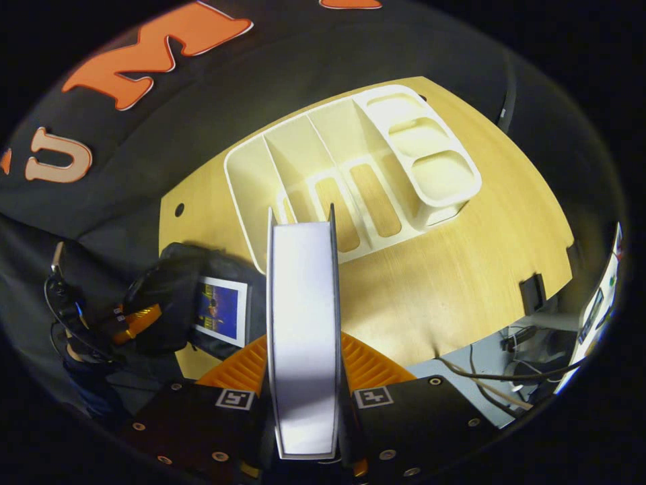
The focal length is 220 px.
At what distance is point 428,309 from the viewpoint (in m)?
0.343

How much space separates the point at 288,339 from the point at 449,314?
1.146 feet

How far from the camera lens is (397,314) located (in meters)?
0.358

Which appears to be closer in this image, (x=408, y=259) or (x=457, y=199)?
(x=457, y=199)

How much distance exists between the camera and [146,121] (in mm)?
318

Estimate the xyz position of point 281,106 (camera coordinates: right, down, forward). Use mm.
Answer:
(-103, -434, 489)

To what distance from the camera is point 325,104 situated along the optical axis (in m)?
0.273

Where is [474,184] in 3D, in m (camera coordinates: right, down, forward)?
(0.206, -0.088, 0.228)

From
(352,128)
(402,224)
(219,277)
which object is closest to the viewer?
(352,128)

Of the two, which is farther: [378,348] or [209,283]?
[209,283]

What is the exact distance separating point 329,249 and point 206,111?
0.560 metres

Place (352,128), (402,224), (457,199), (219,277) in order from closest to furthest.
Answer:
(457,199)
(352,128)
(402,224)
(219,277)

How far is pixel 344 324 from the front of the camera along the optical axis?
15.11 inches

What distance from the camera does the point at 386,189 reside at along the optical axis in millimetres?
417

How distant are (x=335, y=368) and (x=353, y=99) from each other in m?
0.374

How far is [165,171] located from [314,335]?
30.67 inches

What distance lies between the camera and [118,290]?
0.478 meters

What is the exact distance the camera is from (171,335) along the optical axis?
14.35 inches

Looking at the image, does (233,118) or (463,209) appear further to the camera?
(233,118)

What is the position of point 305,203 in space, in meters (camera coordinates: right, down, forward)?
(-0.036, -0.095, 0.459)

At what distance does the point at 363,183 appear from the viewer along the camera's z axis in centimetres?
43.6

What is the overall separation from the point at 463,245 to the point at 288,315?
1.221 feet

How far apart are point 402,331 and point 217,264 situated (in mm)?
430
